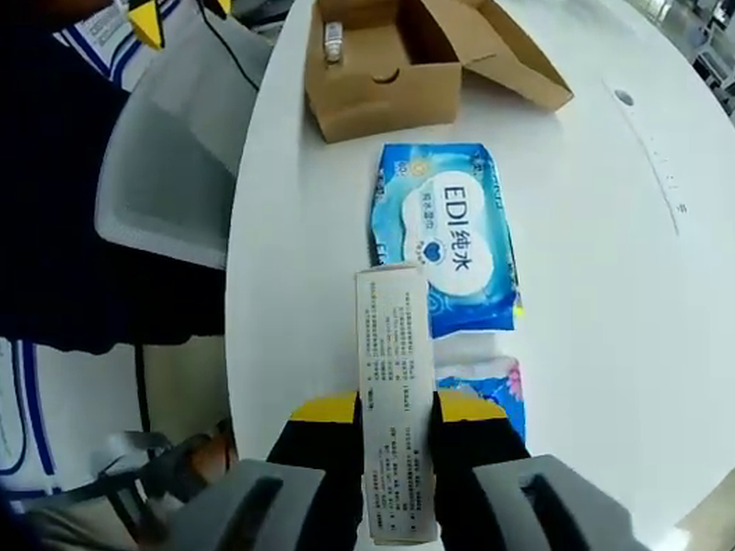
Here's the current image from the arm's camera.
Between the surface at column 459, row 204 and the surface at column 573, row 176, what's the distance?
16.5 cm
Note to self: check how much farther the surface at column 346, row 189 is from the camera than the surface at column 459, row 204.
6.5 cm
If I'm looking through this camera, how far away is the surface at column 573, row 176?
26.0 cm
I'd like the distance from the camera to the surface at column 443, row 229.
23.5 cm
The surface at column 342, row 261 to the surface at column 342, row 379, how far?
11.1 cm
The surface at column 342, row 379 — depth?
25.4 cm
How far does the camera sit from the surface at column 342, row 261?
28.2 cm
